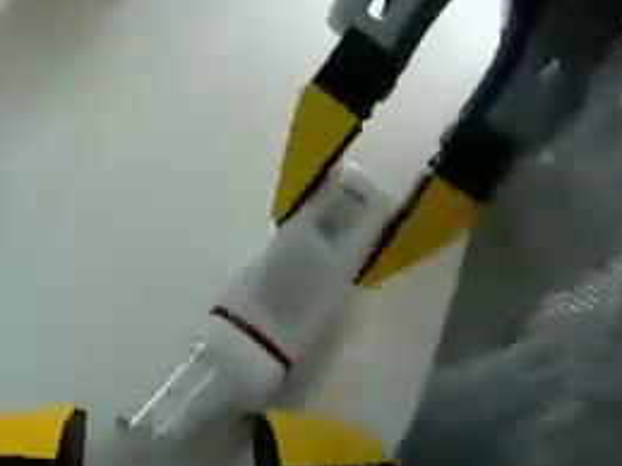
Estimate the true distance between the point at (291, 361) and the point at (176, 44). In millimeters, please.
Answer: ~172 mm
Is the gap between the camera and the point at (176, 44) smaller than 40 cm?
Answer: yes
